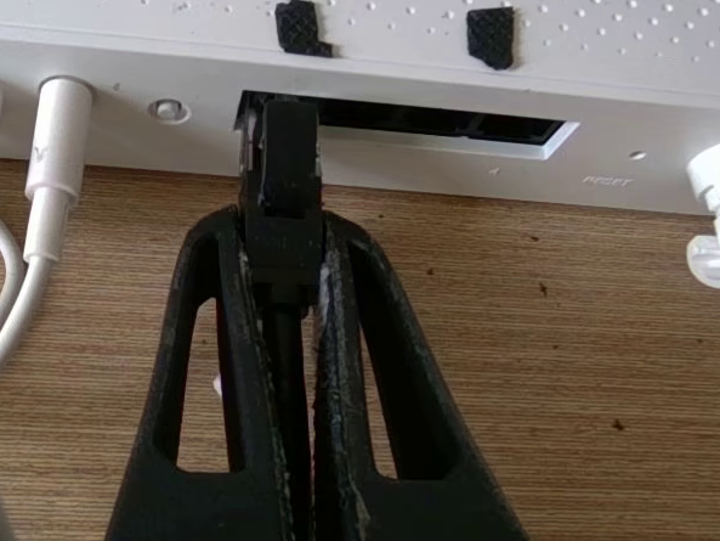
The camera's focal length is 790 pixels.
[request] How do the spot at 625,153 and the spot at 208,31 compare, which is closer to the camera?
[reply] The spot at 208,31
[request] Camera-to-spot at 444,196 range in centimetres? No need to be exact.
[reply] 15 cm
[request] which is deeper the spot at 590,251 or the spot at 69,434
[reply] The spot at 590,251
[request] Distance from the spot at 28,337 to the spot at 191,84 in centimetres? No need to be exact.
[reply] 5 cm
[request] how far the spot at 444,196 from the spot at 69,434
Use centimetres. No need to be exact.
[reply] 8 cm
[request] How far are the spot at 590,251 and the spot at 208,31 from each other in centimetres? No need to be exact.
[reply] 8 cm
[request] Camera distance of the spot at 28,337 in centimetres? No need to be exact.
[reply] 12 cm
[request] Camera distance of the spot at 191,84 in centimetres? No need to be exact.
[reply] 12 cm
